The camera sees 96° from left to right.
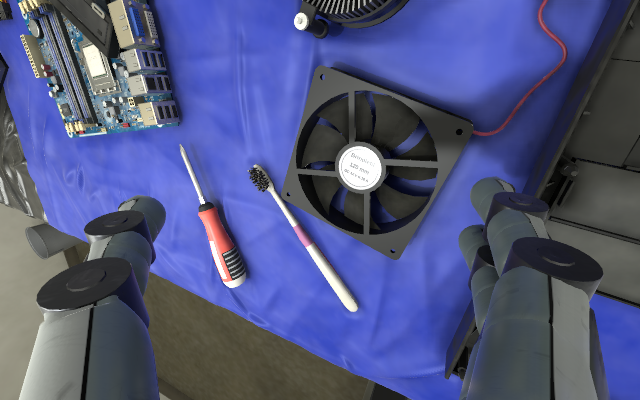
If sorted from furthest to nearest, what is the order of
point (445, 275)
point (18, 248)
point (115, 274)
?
1. point (18, 248)
2. point (445, 275)
3. point (115, 274)

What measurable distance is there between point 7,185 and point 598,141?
3.035ft

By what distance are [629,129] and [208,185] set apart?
0.361m

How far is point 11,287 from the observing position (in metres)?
2.010

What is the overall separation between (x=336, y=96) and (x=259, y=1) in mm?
110

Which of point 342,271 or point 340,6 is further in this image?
point 342,271

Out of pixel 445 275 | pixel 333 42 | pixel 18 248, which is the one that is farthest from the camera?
pixel 18 248

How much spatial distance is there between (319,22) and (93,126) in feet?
1.184

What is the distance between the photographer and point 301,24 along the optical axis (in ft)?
0.599

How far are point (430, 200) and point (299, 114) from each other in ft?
0.437

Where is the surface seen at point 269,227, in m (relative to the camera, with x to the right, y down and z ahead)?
(-0.056, 0.031, 0.321)

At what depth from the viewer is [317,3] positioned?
0.184 m

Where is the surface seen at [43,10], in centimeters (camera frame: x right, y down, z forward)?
(-32.9, -22.5, 34.3)

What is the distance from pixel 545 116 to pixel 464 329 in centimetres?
17.1

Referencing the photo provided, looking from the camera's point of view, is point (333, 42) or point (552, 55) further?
point (333, 42)

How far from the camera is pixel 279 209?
0.309 m

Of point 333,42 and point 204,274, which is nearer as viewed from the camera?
point 333,42

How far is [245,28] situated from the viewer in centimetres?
25.4

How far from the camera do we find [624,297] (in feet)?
0.650

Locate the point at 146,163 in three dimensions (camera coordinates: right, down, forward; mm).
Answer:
(-227, -48, 378)

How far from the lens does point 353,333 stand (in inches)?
12.54

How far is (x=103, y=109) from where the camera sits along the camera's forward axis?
0.378 metres

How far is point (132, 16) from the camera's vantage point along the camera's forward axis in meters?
0.272
